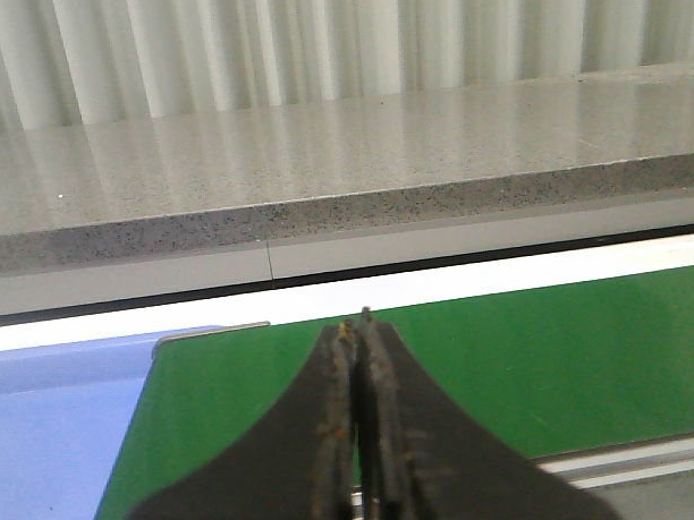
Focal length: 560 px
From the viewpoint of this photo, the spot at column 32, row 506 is 34.1 cm away.
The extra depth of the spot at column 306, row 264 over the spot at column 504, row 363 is 23.6 cm.
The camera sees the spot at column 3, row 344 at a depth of 50.7 cm.
